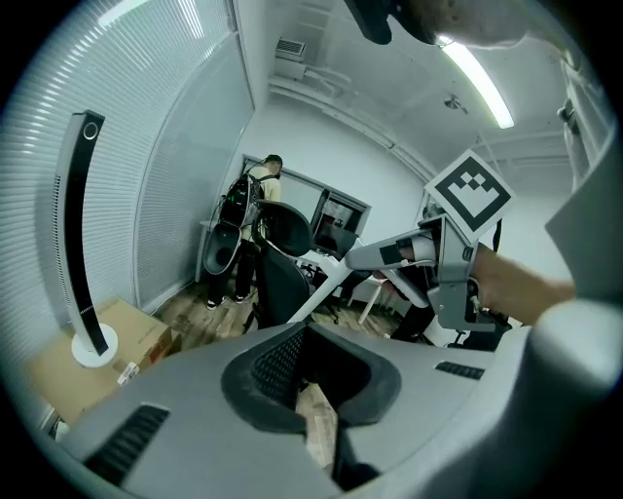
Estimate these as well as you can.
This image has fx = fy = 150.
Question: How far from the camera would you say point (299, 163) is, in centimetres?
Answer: 200.2

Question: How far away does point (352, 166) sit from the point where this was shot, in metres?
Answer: 2.117

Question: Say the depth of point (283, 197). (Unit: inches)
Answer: 87.0

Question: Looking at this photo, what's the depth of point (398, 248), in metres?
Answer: 0.132

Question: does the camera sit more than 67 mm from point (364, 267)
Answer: Yes.

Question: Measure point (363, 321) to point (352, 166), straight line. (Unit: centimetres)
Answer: 252.6

